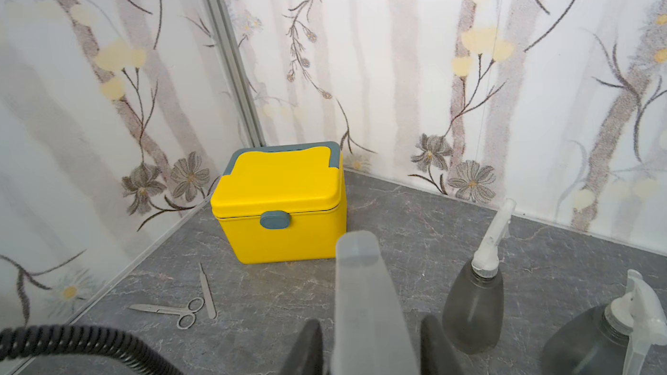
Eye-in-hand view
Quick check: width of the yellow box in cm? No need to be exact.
22 cm
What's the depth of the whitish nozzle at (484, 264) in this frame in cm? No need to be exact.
39 cm
